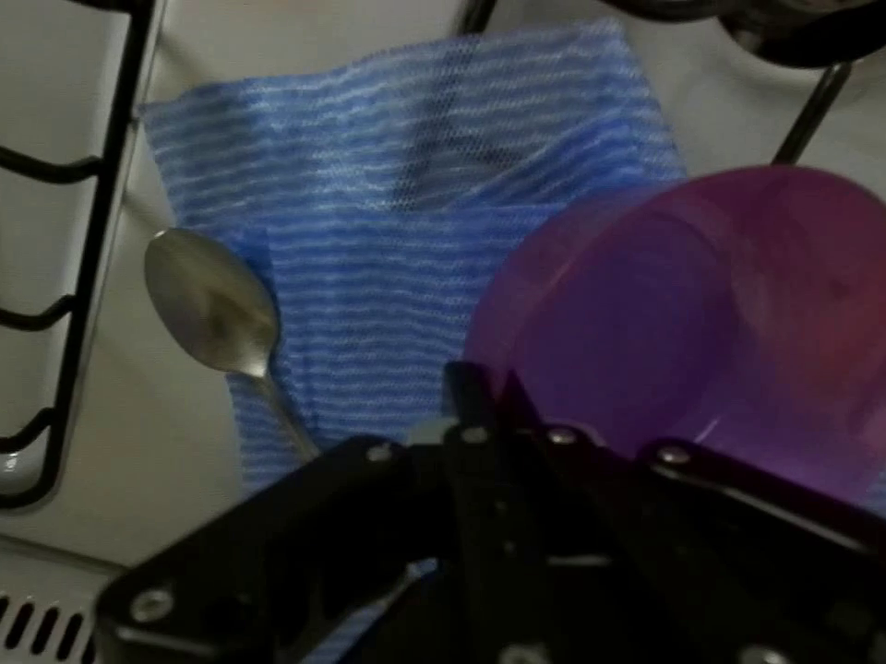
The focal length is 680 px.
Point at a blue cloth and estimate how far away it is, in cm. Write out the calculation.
Pixel: (373, 171)
Endpoints: (261, 277), (666, 128)
Size in the image = √((666 - 261)² + (277 - 128)²) = 432 px
True size ≈ 14.7 cm
Distance = focal length × true size / size in the image = 680 × 14.7 / 432 = 23.1 cm
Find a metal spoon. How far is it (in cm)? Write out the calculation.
Pixel: (209, 296)
Endpoints: (212, 368), (274, 309)
Size in the image = √((274 - 212)² + (368 - 309)²) = 86 px
True size ≈ 3.4 cm
Distance = focal length × true size / size in the image = 680 × 3.4 / 86 = 26.9 cm
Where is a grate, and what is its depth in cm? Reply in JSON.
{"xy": [0, 633], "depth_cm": 29.0}
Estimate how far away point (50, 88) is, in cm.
26.1
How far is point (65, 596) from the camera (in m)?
0.310
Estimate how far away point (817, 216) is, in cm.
16.7
